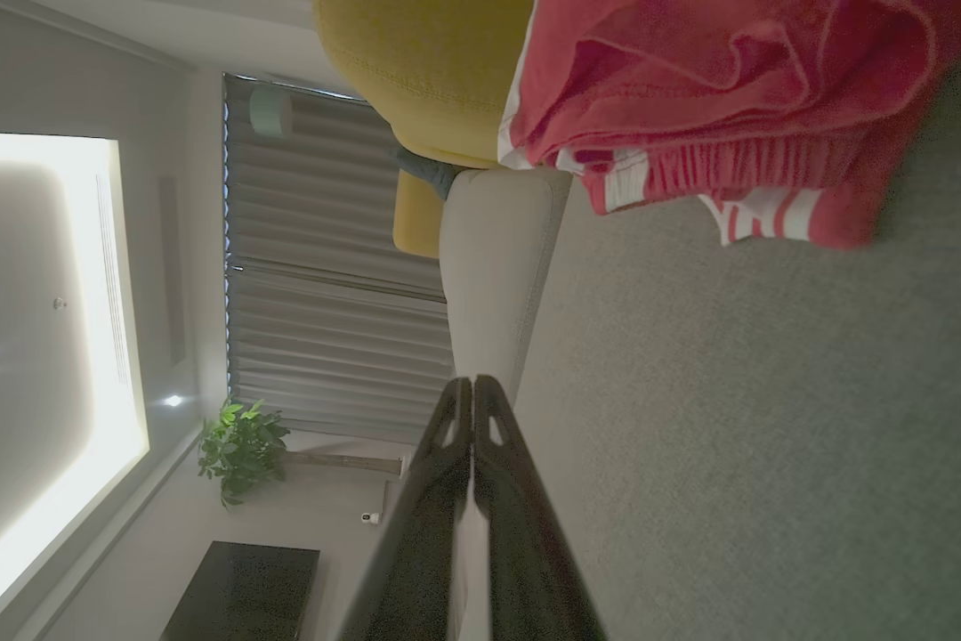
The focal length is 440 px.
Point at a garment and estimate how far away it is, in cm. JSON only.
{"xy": [727, 99], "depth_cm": 11.4}
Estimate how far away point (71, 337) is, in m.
2.54
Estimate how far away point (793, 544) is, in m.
0.14
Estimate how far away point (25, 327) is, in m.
2.20
